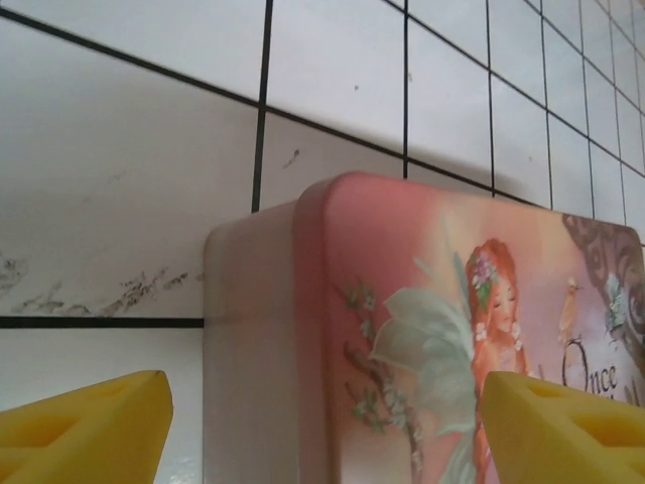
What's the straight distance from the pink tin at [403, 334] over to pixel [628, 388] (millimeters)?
approximately 171 mm
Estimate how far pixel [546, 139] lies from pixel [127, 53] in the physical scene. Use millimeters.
approximately 361 mm
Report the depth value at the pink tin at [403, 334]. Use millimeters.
approximately 106 mm
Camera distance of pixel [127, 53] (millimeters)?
approximately 153 mm
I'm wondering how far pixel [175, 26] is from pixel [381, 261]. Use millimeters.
approximately 137 mm
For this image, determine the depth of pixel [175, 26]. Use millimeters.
approximately 165 mm
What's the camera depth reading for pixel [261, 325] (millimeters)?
approximately 120 mm
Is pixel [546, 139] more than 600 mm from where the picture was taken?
no
